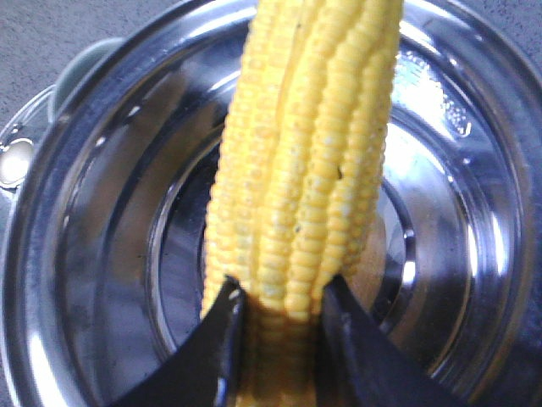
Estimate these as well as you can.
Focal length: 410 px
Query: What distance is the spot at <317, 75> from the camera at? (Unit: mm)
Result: Around 97 mm.
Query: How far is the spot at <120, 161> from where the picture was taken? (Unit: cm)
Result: 22.1 cm from the camera.
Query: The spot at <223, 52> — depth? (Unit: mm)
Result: Somewhere near 214 mm.
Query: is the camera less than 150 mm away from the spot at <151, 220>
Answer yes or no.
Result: no
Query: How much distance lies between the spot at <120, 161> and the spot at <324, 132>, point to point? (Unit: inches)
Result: The distance is about 6.1 in.
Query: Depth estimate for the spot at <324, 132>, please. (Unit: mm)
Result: About 97 mm.
